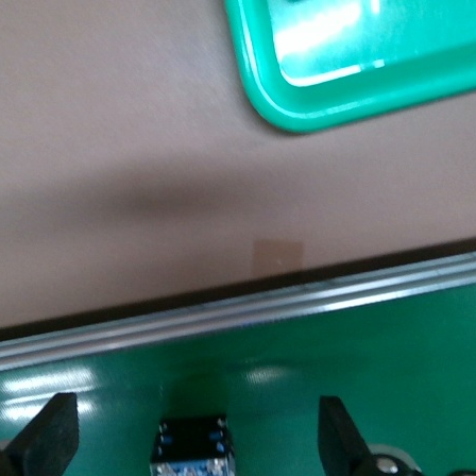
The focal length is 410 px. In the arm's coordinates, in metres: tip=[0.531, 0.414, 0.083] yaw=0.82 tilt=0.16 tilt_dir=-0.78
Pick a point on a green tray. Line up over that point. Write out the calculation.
Green tray: pixel (324, 63)
Where the gripper would land: (204, 377)
Error right in the picture ≈ 0.061 m
Error up in the picture ≈ 0.140 m
Picture right, in the arm's axes = (cos(yaw), sin(yaw)) = (cos(0.82), sin(0.82)) = (0.682, 0.731)
Picture up, in the arm's axes = (-sin(yaw), cos(yaw)) = (-0.731, 0.682)
Move = error right · picture right + error up · picture up = 0.061 · (0.682, 0.731) + 0.140 · (-0.731, 0.682) = (-0.061, 0.140) m
New position = tip + move = (0.531, 0.414) + (-0.061, 0.140) = (0.470, 0.554) m
Distance to move = √((-0.061)² + 0.140²) = 0.153 m
Already lined up (within 0.02 m)? 0.153 ≥ 0.02, so no
